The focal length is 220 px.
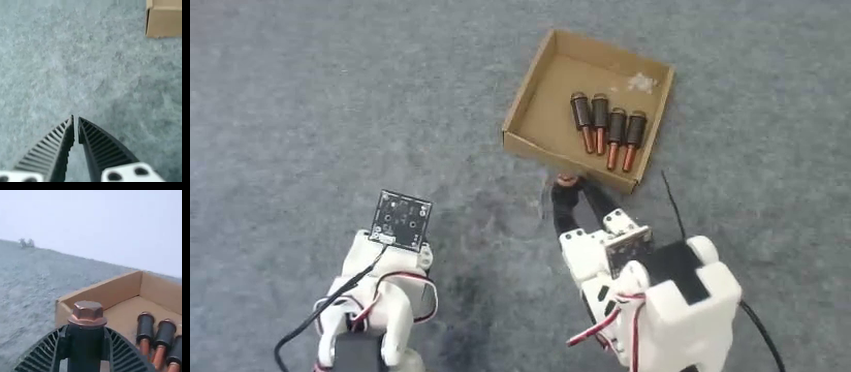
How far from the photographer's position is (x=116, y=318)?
0.874ft

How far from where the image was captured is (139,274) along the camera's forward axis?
0.31m

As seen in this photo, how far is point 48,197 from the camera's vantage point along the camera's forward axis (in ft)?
1.55

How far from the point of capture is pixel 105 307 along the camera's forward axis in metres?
0.28

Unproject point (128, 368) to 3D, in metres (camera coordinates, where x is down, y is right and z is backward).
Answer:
(0.035, 0.015, -0.086)

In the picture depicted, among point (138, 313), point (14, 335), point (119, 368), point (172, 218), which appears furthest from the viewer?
point (172, 218)

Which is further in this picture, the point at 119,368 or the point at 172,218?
the point at 172,218

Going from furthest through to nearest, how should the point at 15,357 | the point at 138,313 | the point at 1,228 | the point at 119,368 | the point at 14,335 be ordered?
the point at 1,228
the point at 138,313
the point at 14,335
the point at 15,357
the point at 119,368

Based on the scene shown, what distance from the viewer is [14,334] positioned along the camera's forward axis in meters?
0.23

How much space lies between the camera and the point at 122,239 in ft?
1.43

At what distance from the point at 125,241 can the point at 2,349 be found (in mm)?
309

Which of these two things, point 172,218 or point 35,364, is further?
point 172,218

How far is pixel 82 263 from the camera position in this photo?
45.3 cm

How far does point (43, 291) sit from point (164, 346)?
19.0 cm

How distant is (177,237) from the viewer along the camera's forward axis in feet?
1.29

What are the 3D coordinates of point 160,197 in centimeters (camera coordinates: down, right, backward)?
(-14.7, 12.1, -38.1)

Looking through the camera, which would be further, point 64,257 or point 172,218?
point 64,257

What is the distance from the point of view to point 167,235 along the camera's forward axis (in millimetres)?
399

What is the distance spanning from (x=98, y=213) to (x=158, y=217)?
0.12 metres

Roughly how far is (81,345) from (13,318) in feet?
0.57

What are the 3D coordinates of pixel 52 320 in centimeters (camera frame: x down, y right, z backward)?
(4.8, -4.6, -25.9)

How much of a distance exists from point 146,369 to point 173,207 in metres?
0.36
